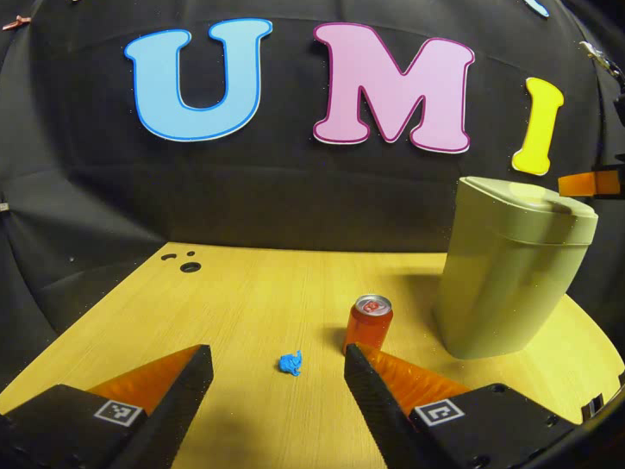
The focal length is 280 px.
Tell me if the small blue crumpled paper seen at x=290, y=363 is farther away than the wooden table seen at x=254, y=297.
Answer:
nope
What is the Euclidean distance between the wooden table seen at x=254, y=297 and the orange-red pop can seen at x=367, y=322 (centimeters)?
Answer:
26 cm
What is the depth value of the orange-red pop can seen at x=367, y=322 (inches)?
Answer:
14 in
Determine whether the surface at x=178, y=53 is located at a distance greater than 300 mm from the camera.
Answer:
yep
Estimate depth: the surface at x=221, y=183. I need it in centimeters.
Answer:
58 cm
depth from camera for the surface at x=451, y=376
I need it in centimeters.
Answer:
34 cm
